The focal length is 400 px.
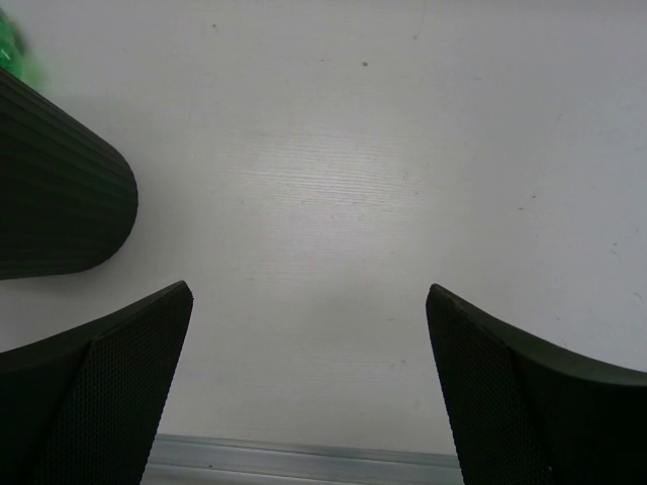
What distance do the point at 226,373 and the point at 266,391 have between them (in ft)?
0.176

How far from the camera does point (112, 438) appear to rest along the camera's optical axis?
0.099 meters

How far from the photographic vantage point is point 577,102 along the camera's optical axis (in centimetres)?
49.1

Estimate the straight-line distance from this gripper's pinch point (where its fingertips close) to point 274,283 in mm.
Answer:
349

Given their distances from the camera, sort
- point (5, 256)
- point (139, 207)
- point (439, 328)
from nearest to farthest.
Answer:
point (439, 328)
point (5, 256)
point (139, 207)

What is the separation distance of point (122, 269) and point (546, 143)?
55.8 centimetres

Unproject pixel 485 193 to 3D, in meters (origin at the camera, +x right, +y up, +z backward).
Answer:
(0.200, 0.068, -0.488)

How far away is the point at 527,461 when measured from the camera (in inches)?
3.00

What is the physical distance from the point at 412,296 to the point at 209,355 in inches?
10.28

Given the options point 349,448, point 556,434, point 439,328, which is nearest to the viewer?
point 556,434

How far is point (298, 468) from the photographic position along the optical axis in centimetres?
47.6

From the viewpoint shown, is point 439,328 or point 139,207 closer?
point 439,328

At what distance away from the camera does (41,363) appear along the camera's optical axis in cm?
7.7

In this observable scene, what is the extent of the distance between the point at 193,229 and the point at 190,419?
0.236 meters

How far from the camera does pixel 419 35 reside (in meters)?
0.508

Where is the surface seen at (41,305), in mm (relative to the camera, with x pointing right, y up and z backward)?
(-364, -74, -506)

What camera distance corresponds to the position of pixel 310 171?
1.644 feet

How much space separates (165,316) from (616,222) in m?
0.538

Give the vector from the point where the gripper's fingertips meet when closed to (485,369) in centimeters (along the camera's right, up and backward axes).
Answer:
(4.6, -1.3, 5.4)

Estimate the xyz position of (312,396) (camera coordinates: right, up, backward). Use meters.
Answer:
(-0.013, -0.180, -0.481)

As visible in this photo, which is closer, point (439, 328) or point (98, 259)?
point (439, 328)

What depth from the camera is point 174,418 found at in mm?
488

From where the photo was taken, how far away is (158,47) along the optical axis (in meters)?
0.524

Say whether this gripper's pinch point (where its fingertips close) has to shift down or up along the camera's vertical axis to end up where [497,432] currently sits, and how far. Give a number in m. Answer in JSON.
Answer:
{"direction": "down", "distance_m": 0.025}

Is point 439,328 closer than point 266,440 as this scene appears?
Yes

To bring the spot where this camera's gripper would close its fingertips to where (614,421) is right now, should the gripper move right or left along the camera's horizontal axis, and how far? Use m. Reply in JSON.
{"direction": "right", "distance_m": 0.046}

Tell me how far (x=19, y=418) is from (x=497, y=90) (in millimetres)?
558
